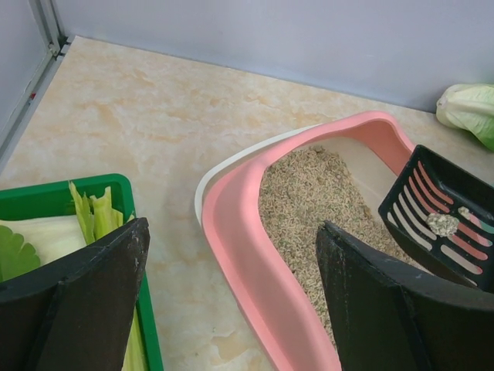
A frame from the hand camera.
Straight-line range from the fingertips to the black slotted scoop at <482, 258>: 249 mm.
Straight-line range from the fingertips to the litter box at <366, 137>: 344 mm.
